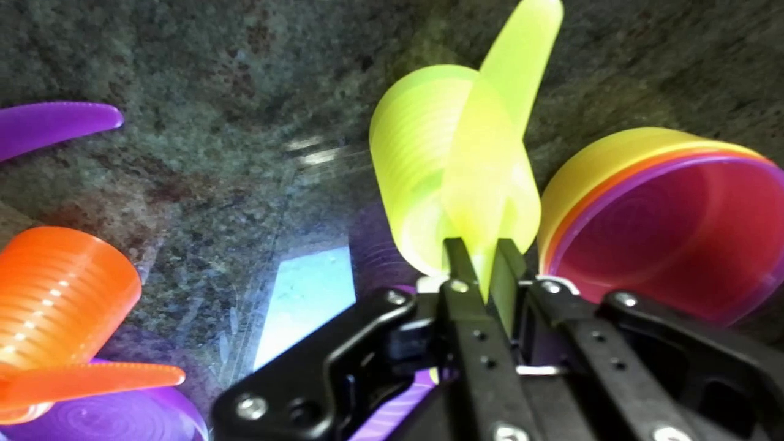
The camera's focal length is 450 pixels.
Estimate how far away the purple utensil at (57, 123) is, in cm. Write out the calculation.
Physical span ≈ 1.9 cm
Edge pixels: (51, 102), (62, 141)
Apparent span = √((62 - 51)² + (141 - 102)²) = 41 px
Depth = focal length × physical span / apparent span = 450 × 1.9 / 41 = 20.9 cm
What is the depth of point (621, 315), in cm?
11.5
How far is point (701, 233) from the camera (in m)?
0.255
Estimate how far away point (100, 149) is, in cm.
23.3
